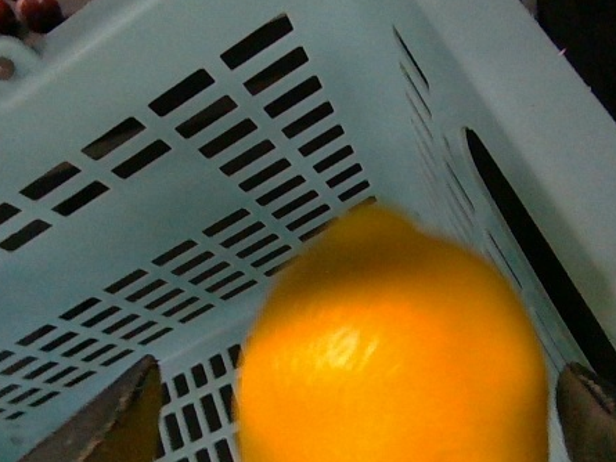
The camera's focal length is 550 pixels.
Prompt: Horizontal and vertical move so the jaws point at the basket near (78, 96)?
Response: Roughly 3 inches left and 1 inch up.

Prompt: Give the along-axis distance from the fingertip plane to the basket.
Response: Close to 4 inches.

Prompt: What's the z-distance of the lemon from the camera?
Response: 4 inches.

